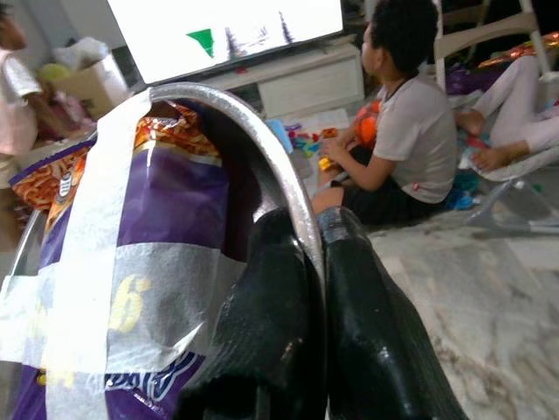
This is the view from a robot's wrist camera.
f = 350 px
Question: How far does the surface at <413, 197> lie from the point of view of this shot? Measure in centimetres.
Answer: 110.8 cm.

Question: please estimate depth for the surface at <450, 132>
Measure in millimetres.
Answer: 1009 mm.

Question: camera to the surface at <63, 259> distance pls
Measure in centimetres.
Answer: 11.5 cm.

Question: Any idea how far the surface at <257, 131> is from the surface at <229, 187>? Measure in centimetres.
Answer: 2.7 cm.

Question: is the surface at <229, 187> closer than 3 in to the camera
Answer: No.

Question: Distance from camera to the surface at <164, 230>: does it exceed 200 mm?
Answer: No.

